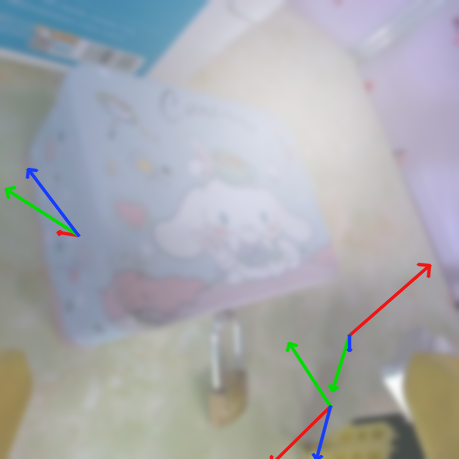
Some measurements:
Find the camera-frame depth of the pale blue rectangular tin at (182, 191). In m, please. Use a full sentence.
The camera sees the pale blue rectangular tin at (182, 191) at a depth of 0.189 m.

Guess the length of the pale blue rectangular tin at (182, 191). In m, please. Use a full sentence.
The overall length of the pale blue rectangular tin at (182, 191) works out to 0.184 m.

